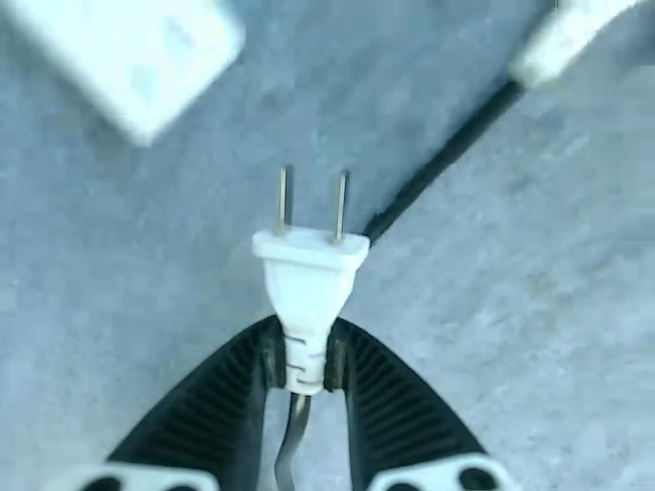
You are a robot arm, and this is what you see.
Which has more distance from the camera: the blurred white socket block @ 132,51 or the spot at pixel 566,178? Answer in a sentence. Measured from the camera, the farther of the spot at pixel 566,178 and the blurred white socket block @ 132,51 is the spot at pixel 566,178.
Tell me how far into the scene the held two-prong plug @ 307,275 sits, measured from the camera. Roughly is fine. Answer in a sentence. From where the picture was taken, the held two-prong plug @ 307,275 is about 11 cm away.
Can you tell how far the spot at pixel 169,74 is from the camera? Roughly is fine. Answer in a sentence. Seen from the camera, the spot at pixel 169,74 lies at a depth of 10 cm.
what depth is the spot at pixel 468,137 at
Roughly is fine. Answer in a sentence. The camera sees the spot at pixel 468,137 at a depth of 12 cm.
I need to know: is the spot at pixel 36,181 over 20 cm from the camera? Nope
